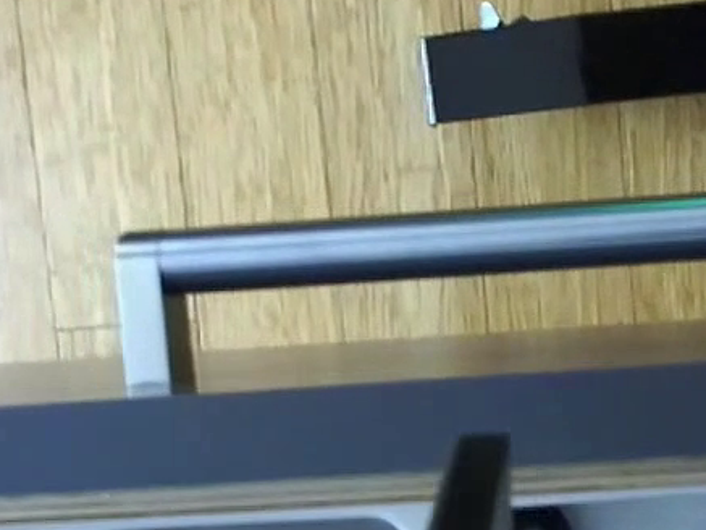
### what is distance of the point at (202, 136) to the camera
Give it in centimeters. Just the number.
115.6

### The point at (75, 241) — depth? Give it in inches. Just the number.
46.8

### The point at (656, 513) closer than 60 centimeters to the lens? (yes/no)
Yes

